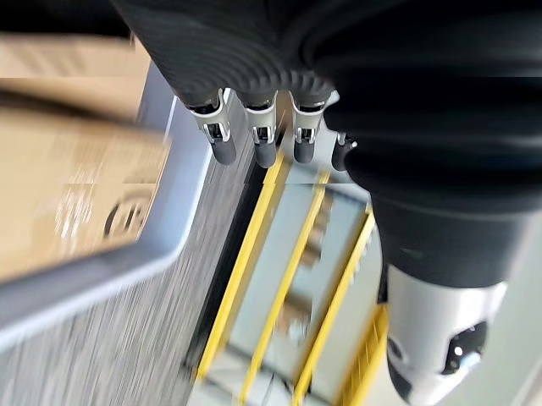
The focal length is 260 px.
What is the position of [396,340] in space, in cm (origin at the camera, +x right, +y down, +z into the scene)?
(3.3, 3.4, 7.3)

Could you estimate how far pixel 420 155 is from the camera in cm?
5.5

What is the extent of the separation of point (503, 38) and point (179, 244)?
0.455m

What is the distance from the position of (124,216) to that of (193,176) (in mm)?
111

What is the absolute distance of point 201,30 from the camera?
67mm

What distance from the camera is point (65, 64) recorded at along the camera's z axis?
23.9cm

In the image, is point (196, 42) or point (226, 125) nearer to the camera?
point (196, 42)

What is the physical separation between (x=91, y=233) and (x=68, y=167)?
0.093 m

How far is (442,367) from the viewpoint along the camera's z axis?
0.219ft

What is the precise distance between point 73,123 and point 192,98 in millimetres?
209

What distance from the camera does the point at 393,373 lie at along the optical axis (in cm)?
7.7

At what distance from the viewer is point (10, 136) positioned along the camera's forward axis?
20.0 centimetres

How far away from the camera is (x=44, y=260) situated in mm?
272

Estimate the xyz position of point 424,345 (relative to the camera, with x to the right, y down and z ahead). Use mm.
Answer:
(37, 32, 67)

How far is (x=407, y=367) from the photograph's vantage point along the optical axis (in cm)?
7.2

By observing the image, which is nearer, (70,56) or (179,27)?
(179,27)

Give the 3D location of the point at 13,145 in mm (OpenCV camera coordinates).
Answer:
(-204, -56, 203)

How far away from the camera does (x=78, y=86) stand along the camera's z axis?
10.33 inches

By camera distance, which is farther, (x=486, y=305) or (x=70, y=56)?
(x=70, y=56)

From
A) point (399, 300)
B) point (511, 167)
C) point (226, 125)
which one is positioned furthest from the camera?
point (226, 125)

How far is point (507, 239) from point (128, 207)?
0.388 m

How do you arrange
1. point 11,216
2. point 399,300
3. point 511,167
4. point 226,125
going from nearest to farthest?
point 511,167 < point 399,300 < point 226,125 < point 11,216

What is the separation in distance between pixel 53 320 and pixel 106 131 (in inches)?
8.04
